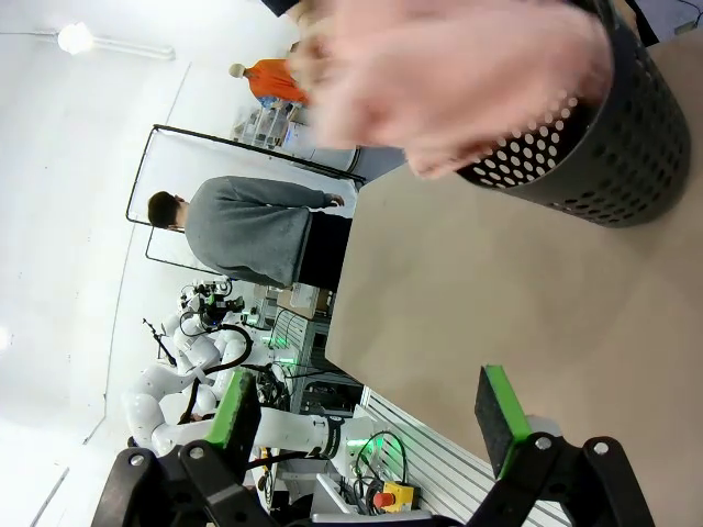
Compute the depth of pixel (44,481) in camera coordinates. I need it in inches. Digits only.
95.6
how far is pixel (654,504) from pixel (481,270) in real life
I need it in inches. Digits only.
18.3
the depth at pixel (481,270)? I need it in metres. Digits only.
0.657
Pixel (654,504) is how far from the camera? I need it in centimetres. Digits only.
26.7
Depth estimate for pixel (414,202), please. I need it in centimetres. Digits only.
95.9
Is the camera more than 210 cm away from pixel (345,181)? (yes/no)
Yes.
